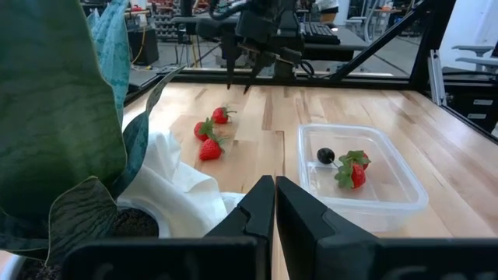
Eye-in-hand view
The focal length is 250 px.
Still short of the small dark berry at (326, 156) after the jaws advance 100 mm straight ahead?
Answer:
Yep
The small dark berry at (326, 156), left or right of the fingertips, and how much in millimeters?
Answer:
Around 104 mm to the right.
